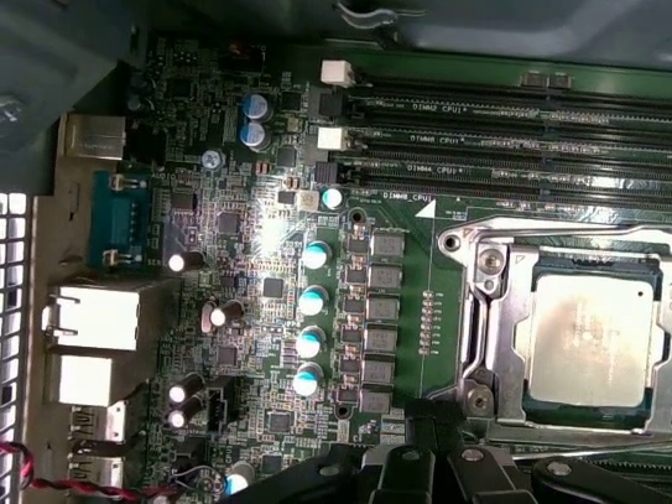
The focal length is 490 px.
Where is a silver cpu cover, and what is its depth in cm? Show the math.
Location: (588, 321)
Opposite edges: (581, 445), (592, 225)
Size in pixels = sqrt((592 - 581)**2 + (445 - 225)**2) = 220 px
True size ~ 7.5 cm
Distance from the camera = focal length * true size / size in pixels = 490 * 7.5 / 220 = 16.7 cm
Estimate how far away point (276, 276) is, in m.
0.17
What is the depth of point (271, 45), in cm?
16.4
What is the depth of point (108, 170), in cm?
15.8
